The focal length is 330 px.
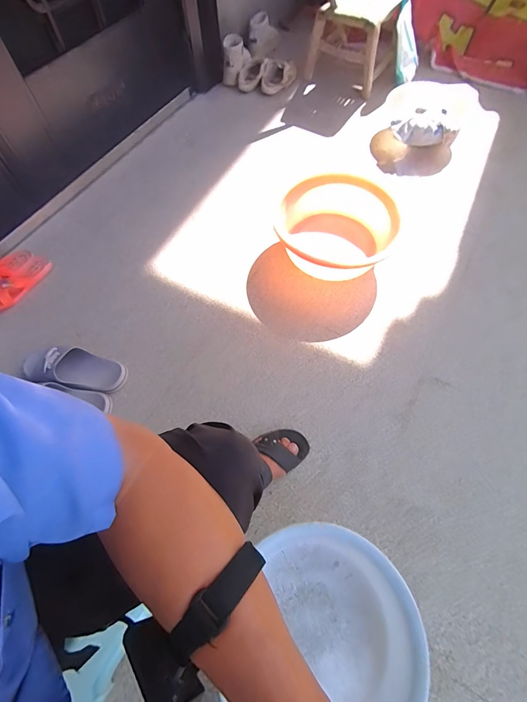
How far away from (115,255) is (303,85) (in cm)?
122.4

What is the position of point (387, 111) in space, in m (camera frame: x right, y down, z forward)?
(0.522, -1.007, 1.404)

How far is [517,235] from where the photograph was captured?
46.31 inches

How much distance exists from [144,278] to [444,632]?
1182 mm

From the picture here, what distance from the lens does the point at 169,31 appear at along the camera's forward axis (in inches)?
49.23

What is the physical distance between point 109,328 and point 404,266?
0.95 m

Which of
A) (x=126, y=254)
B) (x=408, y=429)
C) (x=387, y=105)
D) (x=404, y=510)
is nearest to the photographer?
(x=404, y=510)

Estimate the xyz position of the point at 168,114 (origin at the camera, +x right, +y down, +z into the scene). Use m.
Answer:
(-0.418, -1.042, 1.466)

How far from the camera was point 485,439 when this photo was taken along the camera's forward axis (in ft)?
2.77

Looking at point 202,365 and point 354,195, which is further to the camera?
point 354,195

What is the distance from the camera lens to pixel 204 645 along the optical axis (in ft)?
0.74

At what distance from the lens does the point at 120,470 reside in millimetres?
240

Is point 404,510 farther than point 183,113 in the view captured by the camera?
No

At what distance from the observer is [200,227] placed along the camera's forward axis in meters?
1.21

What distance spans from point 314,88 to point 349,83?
0.526 ft

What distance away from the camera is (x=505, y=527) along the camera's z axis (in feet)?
2.50

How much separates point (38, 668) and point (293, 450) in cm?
58.0

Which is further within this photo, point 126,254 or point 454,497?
point 126,254

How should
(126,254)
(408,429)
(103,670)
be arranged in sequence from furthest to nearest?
1. (126,254)
2. (408,429)
3. (103,670)

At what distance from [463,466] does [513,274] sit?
0.69m

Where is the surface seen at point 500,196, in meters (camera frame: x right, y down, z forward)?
(0.894, -0.581, 1.256)

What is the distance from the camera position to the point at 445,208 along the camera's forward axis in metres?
1.23

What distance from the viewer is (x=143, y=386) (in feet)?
2.98
